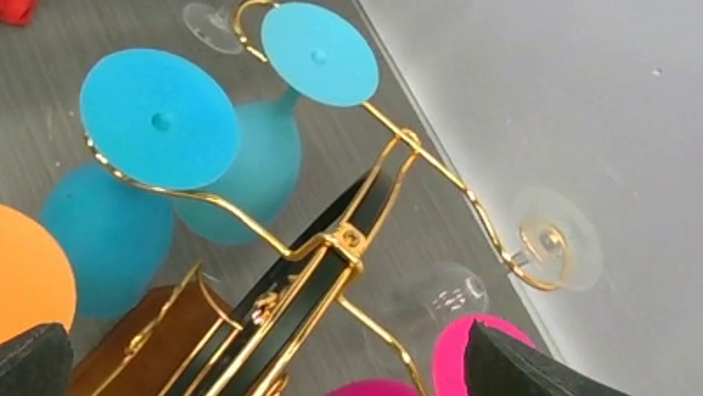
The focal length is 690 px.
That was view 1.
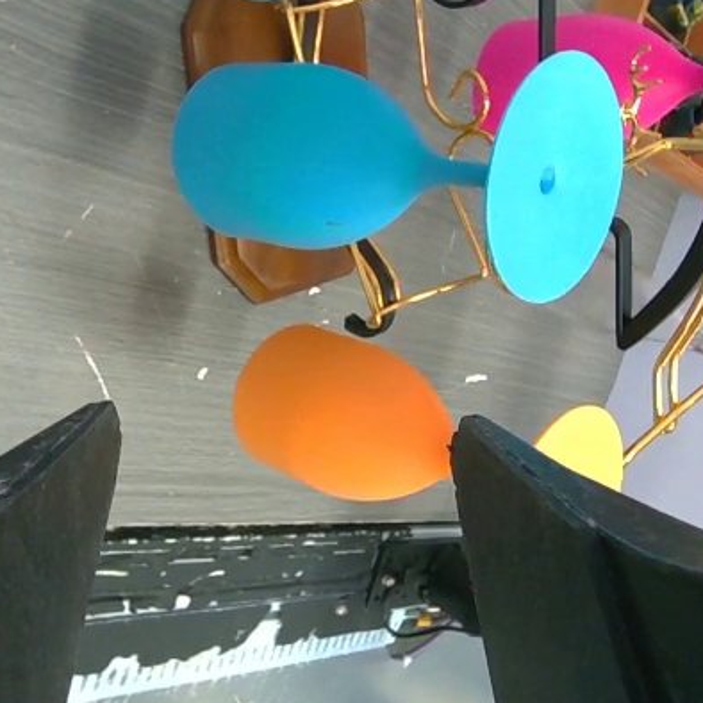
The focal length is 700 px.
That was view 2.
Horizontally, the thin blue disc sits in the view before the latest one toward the left.
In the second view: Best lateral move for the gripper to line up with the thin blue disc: right.
